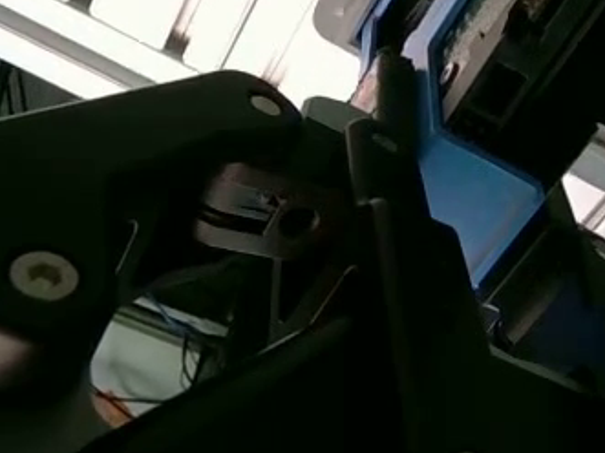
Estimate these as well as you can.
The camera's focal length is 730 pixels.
Operator: I'd like the distance from the camera to the surface at [406, 369]. Tell me briefly.
Robot: Maybe 7.4 centimetres.
Operator: What's the distance between the surface at [348, 207] and the surface at [192, 154]? Tell me briefly.
Robot: Somewhere around 2.7 centimetres.
Operator: How much distance separates the camera from the surface at [247, 373]? Tell me briefly.
Robot: Roughly 7.7 centimetres.
Operator: I need the actual distance from the surface at [247, 373] to the surface at [443, 117], not the on-screen one. Tell me briefly.
Robot: 6.8 centimetres
Operator: Of the two, the surface at [443, 117] and the surface at [31, 305], which one is farther back? Tell me briefly.
Robot: the surface at [443, 117]
Operator: In terms of distance from the camera, by what margin does the surface at [348, 207] exceed the surface at [52, 234]? Answer in a sentence.
Robot: My estimate is 3.6 centimetres.
